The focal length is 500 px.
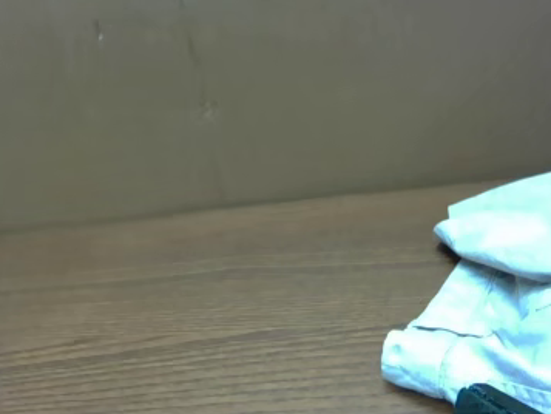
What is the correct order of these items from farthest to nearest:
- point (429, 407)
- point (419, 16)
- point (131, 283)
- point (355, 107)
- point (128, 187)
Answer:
point (128, 187) > point (355, 107) > point (419, 16) > point (131, 283) > point (429, 407)

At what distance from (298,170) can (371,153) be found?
88 millimetres

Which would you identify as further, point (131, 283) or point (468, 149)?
point (468, 149)

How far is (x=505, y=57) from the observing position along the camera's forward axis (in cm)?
56.7

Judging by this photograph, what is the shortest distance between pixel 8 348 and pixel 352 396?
30.6 cm

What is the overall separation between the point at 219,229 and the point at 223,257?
0.231ft

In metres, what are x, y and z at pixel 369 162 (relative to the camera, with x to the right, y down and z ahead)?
(0.111, -0.052, 0.623)

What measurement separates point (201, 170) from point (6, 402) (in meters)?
0.352

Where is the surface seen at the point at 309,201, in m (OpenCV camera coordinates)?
(0.040, -0.006, 0.629)

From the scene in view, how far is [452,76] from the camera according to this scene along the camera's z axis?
0.575 metres

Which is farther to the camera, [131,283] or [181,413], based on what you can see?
[131,283]

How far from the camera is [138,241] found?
1.940ft

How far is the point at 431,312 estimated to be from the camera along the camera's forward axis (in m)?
0.380

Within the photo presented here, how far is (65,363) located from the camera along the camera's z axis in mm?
397

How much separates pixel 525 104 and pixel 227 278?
1.255 ft

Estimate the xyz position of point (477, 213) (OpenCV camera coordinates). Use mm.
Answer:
(176, 7, 463)

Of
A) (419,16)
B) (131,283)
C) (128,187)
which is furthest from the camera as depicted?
(128,187)

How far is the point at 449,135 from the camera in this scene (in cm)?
60.5

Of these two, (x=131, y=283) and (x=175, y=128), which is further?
(x=175, y=128)

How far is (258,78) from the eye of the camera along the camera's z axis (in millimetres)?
577

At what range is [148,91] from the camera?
58.3cm

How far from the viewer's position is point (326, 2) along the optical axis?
54.0cm

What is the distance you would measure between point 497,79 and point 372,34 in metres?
0.146
